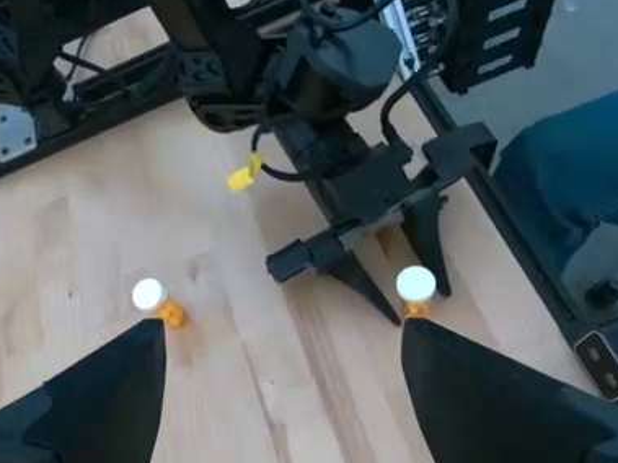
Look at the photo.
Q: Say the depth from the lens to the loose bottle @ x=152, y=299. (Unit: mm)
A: around 411 millimeters
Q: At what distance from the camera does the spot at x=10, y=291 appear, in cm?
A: around 50.9 centimeters
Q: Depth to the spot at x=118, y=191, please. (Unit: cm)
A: around 54.7 centimeters
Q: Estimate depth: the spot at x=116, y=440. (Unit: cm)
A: around 7.3 centimeters
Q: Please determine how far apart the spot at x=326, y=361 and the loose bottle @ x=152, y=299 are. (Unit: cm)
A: around 14.9 centimeters
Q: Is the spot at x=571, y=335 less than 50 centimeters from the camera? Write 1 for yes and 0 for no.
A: 1
